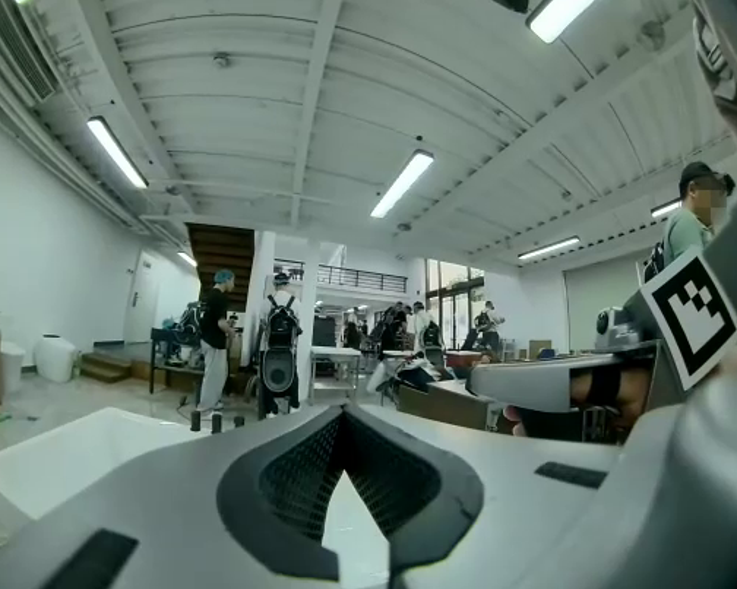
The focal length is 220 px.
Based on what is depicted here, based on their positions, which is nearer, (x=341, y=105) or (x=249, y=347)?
(x=341, y=105)

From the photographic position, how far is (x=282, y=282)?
2.40 metres

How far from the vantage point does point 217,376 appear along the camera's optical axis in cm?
194.1

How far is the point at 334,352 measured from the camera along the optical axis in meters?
3.05

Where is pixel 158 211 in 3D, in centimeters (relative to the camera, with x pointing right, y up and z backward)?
(-339.8, 137.0, -252.2)

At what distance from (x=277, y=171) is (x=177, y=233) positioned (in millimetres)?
2940

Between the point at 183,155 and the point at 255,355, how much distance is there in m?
3.05

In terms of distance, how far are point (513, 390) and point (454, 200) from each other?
2885mm

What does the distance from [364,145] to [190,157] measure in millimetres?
2005

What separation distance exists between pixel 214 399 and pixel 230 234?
283.0cm

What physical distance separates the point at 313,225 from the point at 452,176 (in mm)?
2213

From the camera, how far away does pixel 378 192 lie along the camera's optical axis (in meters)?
2.71

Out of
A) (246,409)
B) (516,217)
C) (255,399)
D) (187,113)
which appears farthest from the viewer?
(516,217)

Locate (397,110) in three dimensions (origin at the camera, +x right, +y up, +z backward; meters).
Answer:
(0.272, 1.527, -1.504)

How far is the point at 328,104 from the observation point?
1439 millimetres

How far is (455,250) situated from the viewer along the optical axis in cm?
447.4

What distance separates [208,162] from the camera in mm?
1949

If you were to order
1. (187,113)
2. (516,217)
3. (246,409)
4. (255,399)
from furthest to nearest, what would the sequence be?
1. (516,217)
2. (255,399)
3. (246,409)
4. (187,113)

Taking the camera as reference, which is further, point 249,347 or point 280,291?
point 249,347

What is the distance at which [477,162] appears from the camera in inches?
80.23

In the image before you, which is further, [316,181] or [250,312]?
[250,312]

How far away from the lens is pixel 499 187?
2.40 meters

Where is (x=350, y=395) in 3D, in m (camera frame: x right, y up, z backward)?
(-0.273, -1.630, -3.359)
